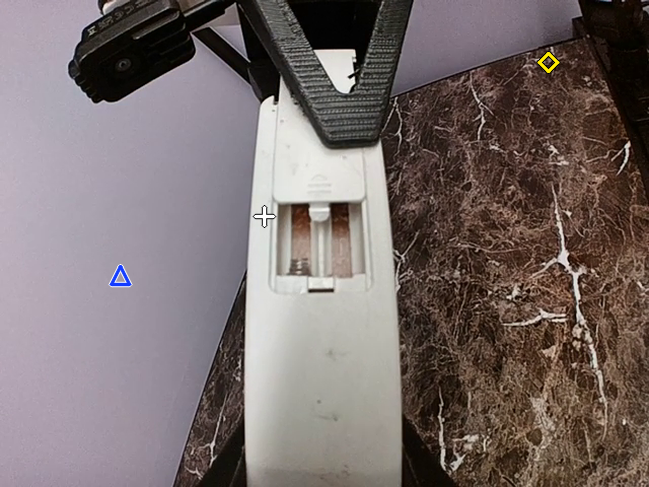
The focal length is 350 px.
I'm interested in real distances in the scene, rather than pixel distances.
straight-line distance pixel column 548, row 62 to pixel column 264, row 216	0.619m
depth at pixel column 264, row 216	0.086m
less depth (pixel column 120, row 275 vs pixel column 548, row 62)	pixel column 548, row 62
